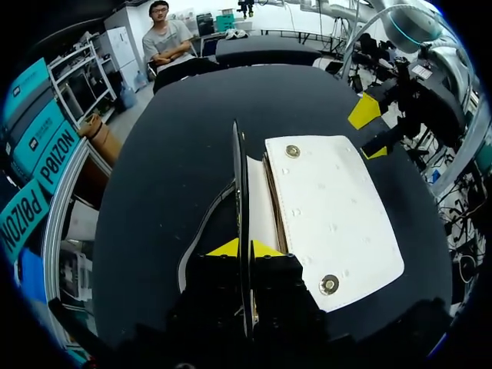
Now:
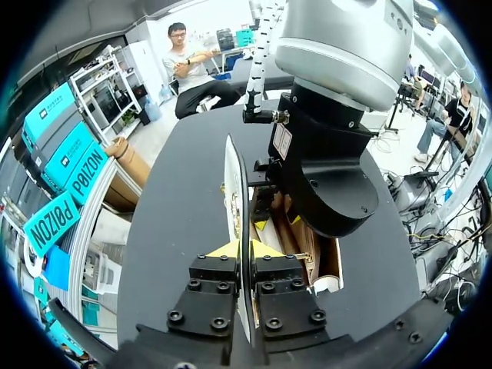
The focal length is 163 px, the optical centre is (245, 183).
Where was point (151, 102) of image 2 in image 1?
[126, 88]
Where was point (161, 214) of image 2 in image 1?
[139, 184]
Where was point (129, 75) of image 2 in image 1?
[105, 62]
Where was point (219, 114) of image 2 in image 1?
[207, 78]
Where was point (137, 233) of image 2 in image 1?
[108, 215]
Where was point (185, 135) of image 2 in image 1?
[169, 99]
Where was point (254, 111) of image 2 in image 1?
moved
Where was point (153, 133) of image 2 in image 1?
[128, 119]
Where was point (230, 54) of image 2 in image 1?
[209, 39]
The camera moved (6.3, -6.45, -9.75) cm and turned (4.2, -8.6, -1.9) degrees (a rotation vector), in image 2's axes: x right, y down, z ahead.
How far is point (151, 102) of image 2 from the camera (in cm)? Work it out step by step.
In image 1: (126, 88)
Lens distortion: too large to triangulate
Estimated depth: about 297.5 cm
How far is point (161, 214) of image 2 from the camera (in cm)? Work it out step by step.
In image 1: (139, 184)
Lens distortion: too large to triangulate
Estimated depth: about 38.2 cm
